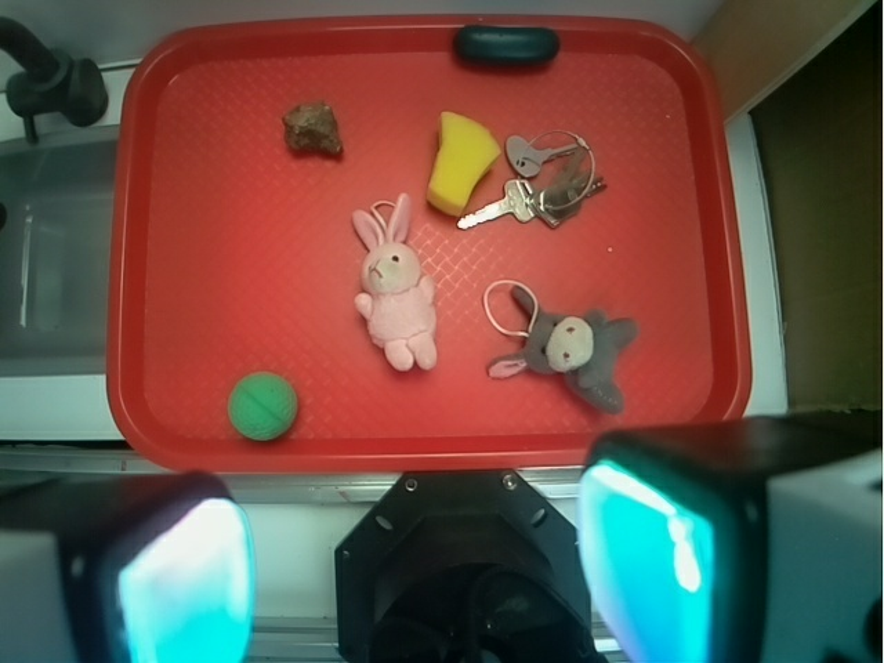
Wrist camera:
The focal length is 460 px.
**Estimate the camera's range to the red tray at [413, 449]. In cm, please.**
Looks like 27.2 cm.

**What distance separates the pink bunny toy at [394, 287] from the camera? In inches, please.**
The pink bunny toy at [394, 287] sits about 10.2 in away.

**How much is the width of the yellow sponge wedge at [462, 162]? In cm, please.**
Best guess: 3.3 cm.

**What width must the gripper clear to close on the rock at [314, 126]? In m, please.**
Just about 0.033 m.

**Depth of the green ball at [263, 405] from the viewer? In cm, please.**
26.1 cm.

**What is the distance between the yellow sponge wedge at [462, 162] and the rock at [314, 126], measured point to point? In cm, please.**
Just about 9.6 cm.

